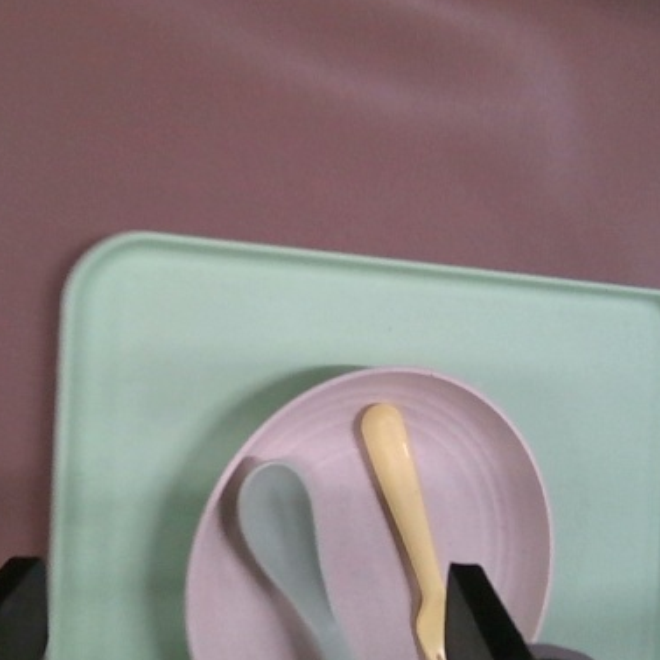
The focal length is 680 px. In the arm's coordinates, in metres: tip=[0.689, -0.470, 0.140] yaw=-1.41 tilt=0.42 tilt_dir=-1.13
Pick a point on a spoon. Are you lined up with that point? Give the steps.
Spoon: at (273, 501)
Spot straight below the gripper: (138, 498)
Gap right in the image ≈ 0.060 m
Gap up in the image ≈ -0.007 m
Image right, in the arm's axes = (cos(yaw), sin(yaw)) = (cos(-1.41), sin(-1.41)) = (0.160, -0.987)
Image up, in the arm's axes = (-sin(yaw), cos(yaw)) = (0.987, 0.160)
Move = gap right * image right + gap up * image up = 0.060 * (0.160, -0.987) + (-0.007) * (0.987, 0.160) = (0.003, -0.060) m
Goal = tip + move = (0.689, -0.470) + (0.003, -0.060) = (0.692, -0.530) m
Length of the move = sqrt(0.003^2 + (-0.060)^2) = 0.060 m
Lined up (within 0.02 m)? 0.060 >= 0.02, so no
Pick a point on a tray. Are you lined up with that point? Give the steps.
Tray: at (191, 337)
Spot straight below the gripper: (138, 498)
Gap right in the image ≈ 0.024 m
Gap up in the image ≈ 0.069 m
Image right, in the arm's axes = (cos(yaw), sin(yaw)) = (cos(-1.41), sin(-1.41)) = (0.160, -0.987)
Image up, in the arm's axes = (-sin(yaw), cos(yaw)) = (0.987, 0.160)
Move = gap right * image right + gap up * image up = 0.024 * (0.160, -0.987) + 0.069 * (0.987, 0.160) = (0.072, -0.013) m
Goal = tip + move = (0.689, -0.470) + (0.072, -0.013) = (0.761, -0.483) m
Length of the move = sqrt(0.072^2 + (-0.013)^2) = 0.073 m
Lined up (within 0.02 m)? 0.073 >= 0.02, so no
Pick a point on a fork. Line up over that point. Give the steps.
Fork: at (382, 422)
Spot straight below the gripper: (138, 498)
Gap right in the image ≈ 0.112 m
Gap up in the image ≈ 0.027 m
Image right, in the arm's axes = (cos(yaw), sin(yaw)) = (cos(-1.41), sin(-1.41)) = (0.160, -0.987)
Image up, in the arm's axes = (-sin(yaw), cos(yaw)) = (0.987, 0.160)
Move = gap right * image right + gap up * image up = 0.112 * (0.160, -0.987) + 0.027 * (0.987, 0.160) = (0.045, -0.106) m
Goal = tip + move = (0.689, -0.470) + (0.045, -0.106) = (0.734, -0.576) m
Length of the move = sqrt(0.045^2 + (-0.106)^2) = 0.115 m
Lined up to begin with (within 0.02 m)? 0.115 >= 0.02, so no
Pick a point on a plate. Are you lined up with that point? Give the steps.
Plate: at (480, 477)
Spot straight below the gripper: (138, 498)
Gap right in the image ≈ 0.174 m
Gap up in the image ≈ -0.005 m, after correcting for the viewing angle (in raw pixels, the point is above the landing spot)
Image right, in the arm's axes = (cos(yaw), sin(yaw)) = (cos(-1.41), sin(-1.41)) = (0.160, -0.987)
Image up, in the arm's axes = (-sin(yaw), cos(yaw)) = (0.987, 0.160)
Move = gap right * image right + gap up * image up = 0.174 * (0.160, -0.987) + (-0.005) * (0.987, 0.160) = (0.023, -0.173) m
Goal = tip + move = (0.689, -0.470) + (0.023, -0.173) = (0.712, -0.643) m
Length of the move = sqrt(0.023^2 + (-0.173)^2) = 0.175 m
Lined up (within 0.02 m)? 0.175 >= 0.02, so no
